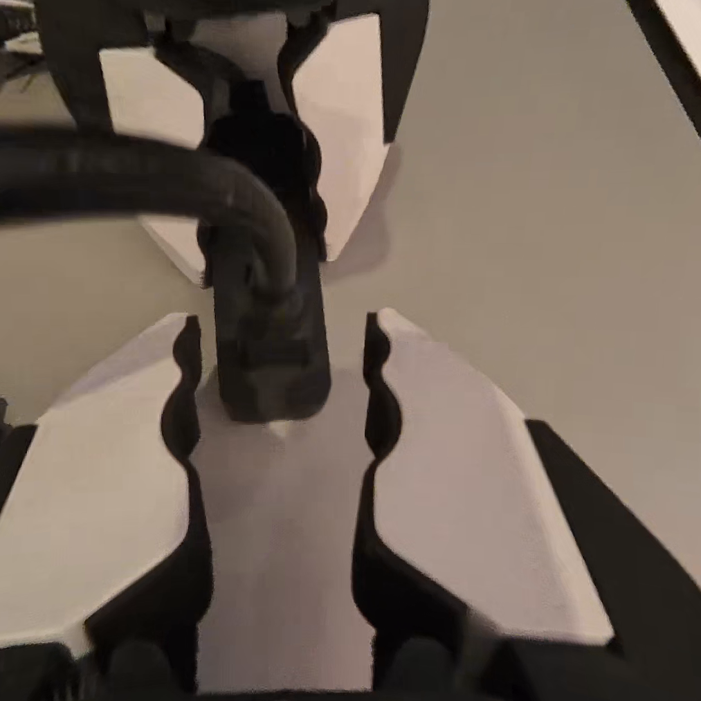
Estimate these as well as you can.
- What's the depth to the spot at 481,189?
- 24.7 centimeters
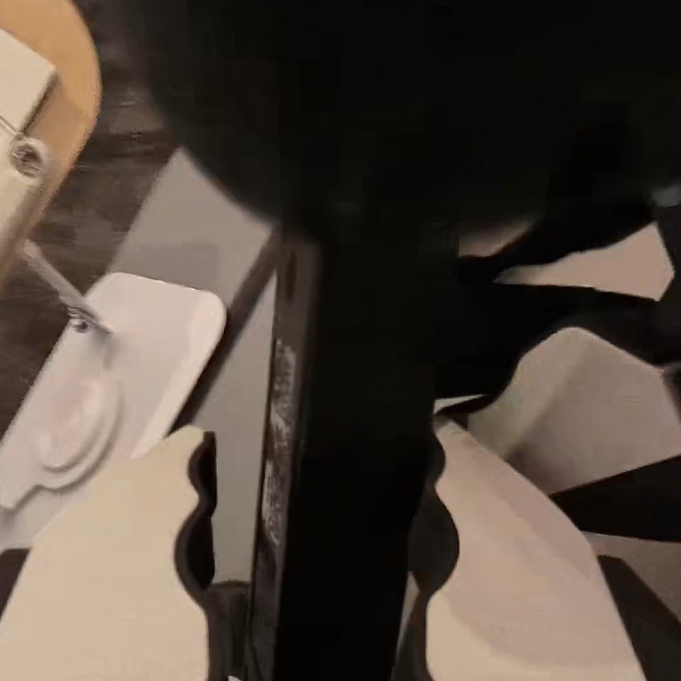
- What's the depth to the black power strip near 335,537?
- 11.4 centimeters
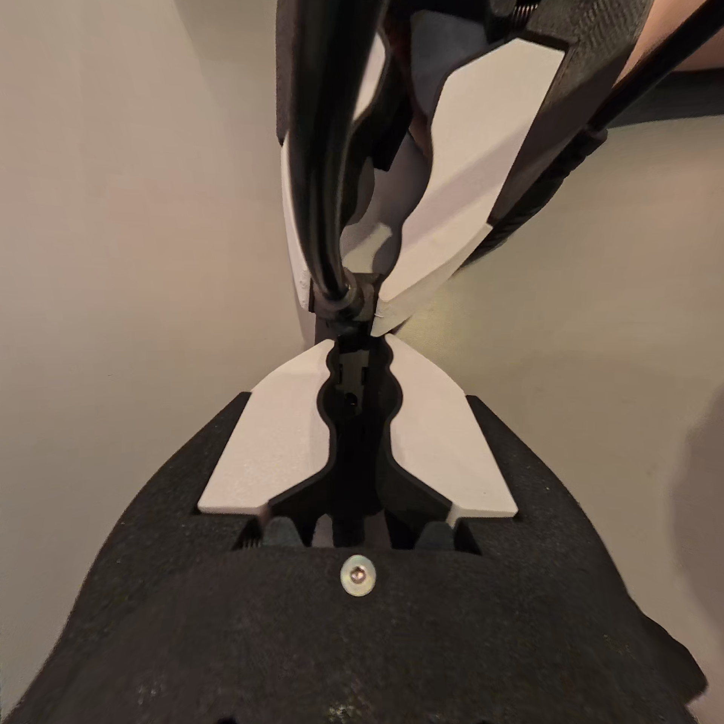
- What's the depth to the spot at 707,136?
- 17.2 centimeters
